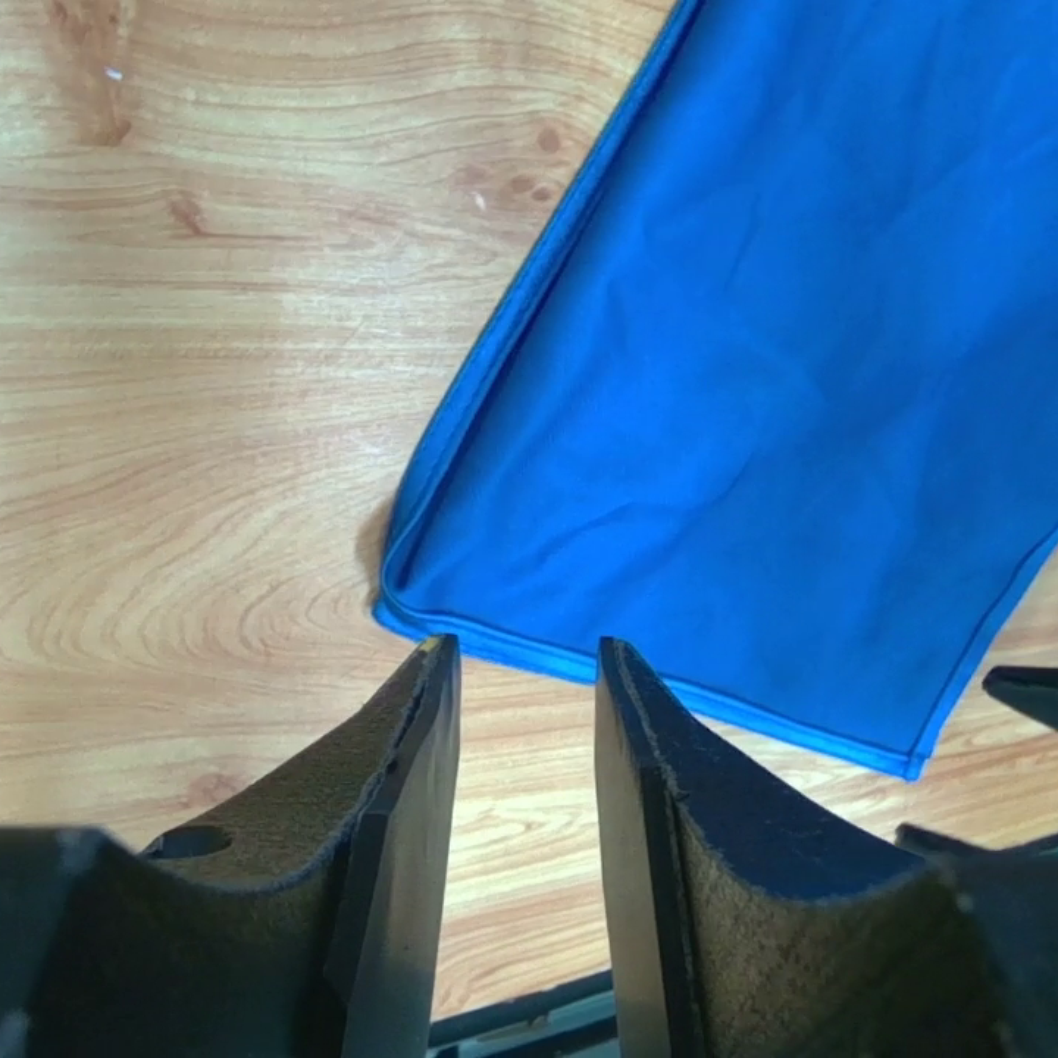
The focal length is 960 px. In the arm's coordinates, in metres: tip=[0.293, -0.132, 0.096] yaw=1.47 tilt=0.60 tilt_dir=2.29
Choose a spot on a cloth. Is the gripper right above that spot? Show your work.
Cloth: pixel (933, 210)
Spot straight below the gripper: (364, 464)
Error right in the picture ≈ 0.166 m
Error up in the picture ≈ 0.051 m
Picture right, in the arm's axes = (cos(yaw), sin(yaw)) = (cos(1.47), sin(1.47)) = (0.101, 0.995)
Picture up, in the arm's axes = (-sin(yaw), cos(yaw)) = (-0.995, 0.101)
Move = error right · picture right + error up · picture up = 0.166 · (0.101, 0.995) + 0.051 · (-0.995, 0.101) = (-0.034, 0.170) m
Target = tip + move = (0.293, -0.132) + (-0.034, 0.170) = (0.259, 0.038) m
Length of the move = √((-0.034)² + 0.170²) = 0.173 m
Lined up (within 0.02 m)? 0.173 ≥ 0.02, so no
